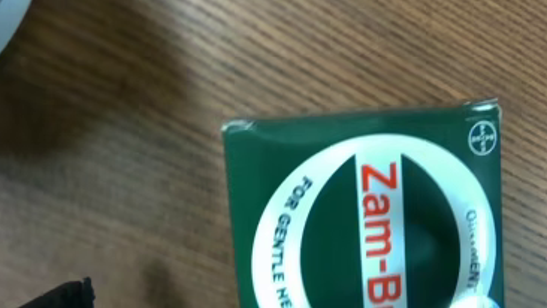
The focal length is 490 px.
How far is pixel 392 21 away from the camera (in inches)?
5.03

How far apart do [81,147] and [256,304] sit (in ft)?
0.195

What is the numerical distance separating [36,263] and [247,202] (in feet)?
0.204

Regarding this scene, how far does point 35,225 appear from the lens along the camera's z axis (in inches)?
5.06

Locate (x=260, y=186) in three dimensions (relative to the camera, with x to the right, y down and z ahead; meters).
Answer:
(-0.002, 0.007, 0.102)

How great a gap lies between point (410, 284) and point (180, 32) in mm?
83

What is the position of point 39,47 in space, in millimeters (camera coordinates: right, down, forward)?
(-57, -26, 125)

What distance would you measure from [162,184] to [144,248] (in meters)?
0.017

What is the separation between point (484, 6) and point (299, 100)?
59mm

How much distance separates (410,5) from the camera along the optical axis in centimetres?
12.8

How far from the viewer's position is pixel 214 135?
129mm

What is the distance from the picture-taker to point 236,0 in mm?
126

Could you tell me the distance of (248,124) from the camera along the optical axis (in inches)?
4.05

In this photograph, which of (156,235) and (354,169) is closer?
(354,169)

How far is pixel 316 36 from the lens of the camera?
0.127 m

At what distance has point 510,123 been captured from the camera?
0.431 feet

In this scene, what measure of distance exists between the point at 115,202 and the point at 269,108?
4.6cm

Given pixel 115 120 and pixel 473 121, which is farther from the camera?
pixel 115 120

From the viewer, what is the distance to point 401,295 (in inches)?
4.17

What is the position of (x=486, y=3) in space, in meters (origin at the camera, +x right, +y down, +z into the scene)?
(0.060, -0.042, 0.128)

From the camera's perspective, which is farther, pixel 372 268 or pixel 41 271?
pixel 41 271
